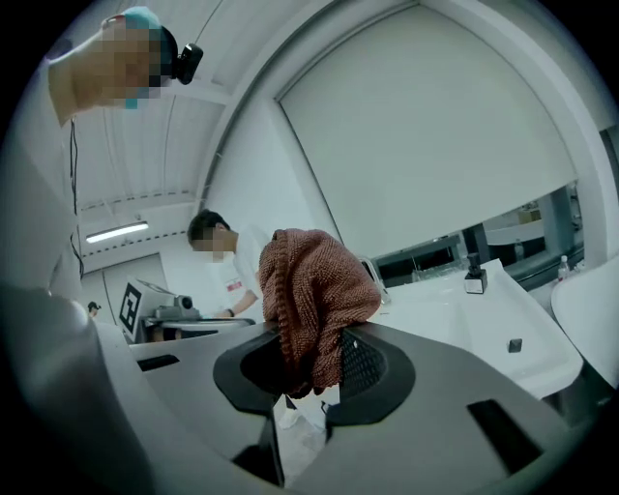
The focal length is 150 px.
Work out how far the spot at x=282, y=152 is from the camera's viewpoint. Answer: 881 millimetres
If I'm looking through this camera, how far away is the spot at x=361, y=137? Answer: 712 millimetres
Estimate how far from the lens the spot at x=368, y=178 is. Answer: 748 millimetres
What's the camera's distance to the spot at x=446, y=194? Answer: 526 millimetres
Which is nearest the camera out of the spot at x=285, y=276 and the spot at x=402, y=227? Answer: the spot at x=285, y=276
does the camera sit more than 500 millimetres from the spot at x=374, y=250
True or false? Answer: true
